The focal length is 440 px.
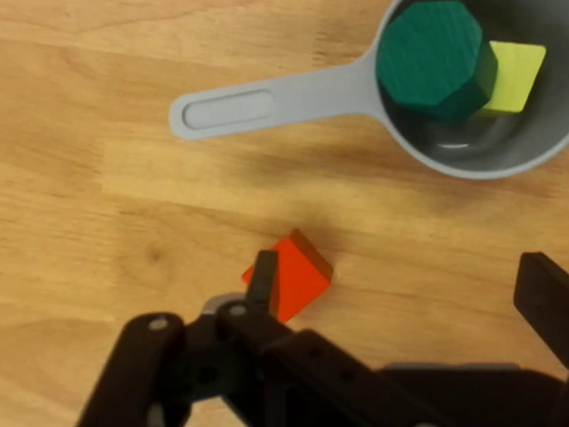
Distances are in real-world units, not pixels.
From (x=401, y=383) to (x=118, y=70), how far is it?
0.743 ft

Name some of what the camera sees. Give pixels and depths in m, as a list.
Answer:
- flat handle (288,100): 0.177 m
- wooden table (16,206): 0.268 m
- measuring cup (554,116): 0.178 m
- yellow block (516,73): 0.179 m
- green block (429,52): 0.156 m

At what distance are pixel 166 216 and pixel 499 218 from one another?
0.180 m

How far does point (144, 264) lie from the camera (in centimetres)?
26.0

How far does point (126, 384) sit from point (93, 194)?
0.191 meters

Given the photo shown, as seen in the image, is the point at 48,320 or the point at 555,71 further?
the point at 48,320

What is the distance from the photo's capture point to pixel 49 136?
25.9 centimetres

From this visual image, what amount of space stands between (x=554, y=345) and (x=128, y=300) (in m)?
0.219

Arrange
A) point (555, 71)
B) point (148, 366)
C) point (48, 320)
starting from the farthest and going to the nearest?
1. point (48, 320)
2. point (555, 71)
3. point (148, 366)

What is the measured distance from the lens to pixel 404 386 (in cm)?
8.4

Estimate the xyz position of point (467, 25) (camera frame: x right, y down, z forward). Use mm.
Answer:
(63, -64, 148)

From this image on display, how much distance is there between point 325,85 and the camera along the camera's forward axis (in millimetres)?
173

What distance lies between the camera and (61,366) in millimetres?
277

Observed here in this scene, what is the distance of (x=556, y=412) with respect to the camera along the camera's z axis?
7.0 centimetres

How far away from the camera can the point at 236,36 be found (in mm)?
235

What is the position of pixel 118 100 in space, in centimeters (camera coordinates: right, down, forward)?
(-9.0, -6.2, 25.0)

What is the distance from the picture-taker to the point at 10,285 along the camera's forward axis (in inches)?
10.84

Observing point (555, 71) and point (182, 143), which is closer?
point (555, 71)
